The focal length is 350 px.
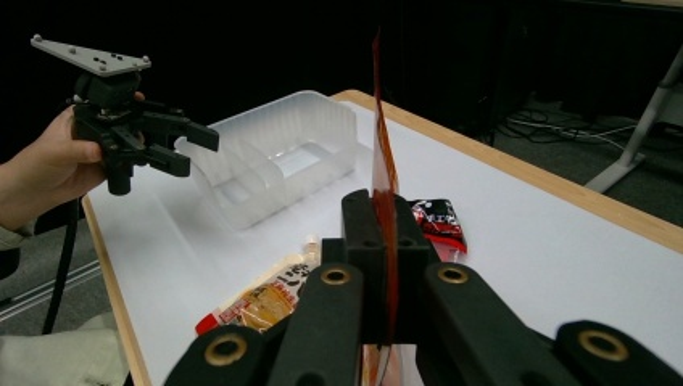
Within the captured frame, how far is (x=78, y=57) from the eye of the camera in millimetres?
318

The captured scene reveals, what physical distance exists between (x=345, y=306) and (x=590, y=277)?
41.3 centimetres

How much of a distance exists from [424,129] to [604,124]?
1.747 meters

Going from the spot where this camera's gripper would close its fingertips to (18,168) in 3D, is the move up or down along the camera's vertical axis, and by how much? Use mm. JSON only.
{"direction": "up", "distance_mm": 31}

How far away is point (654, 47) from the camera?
5.332 feet

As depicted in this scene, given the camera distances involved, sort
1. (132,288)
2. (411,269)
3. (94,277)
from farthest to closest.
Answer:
(94,277) > (132,288) > (411,269)

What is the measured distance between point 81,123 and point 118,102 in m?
0.039

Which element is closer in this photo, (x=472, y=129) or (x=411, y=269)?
(x=411, y=269)

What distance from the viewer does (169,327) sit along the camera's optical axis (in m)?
0.360

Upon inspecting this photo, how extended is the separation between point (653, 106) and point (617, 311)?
57.81 inches

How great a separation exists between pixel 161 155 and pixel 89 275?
4.406ft

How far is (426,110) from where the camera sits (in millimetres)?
1877

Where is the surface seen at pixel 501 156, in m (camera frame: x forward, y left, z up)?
(0.578, -0.266, 0.060)

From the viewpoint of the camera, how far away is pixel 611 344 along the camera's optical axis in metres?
0.052

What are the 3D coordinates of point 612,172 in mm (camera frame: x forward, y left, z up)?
(1496, -1171, 87)

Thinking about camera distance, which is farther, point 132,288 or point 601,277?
point 132,288

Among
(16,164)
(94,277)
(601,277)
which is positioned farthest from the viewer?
(94,277)

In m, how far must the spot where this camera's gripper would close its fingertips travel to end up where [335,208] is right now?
0.374

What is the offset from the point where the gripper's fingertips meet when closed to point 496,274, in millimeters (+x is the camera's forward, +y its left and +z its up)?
(269, -162, -82)

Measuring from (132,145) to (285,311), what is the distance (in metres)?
0.219

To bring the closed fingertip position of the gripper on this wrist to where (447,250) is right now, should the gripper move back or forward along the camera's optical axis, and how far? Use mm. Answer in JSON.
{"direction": "forward", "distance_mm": 281}

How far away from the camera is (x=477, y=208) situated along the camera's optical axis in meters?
0.465

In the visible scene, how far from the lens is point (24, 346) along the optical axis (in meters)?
0.380

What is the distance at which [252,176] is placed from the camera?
1.575 feet

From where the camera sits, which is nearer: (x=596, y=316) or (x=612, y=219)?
(x=596, y=316)

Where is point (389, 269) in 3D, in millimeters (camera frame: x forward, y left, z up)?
(74, -10, -16)

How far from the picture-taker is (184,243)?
17.81 inches
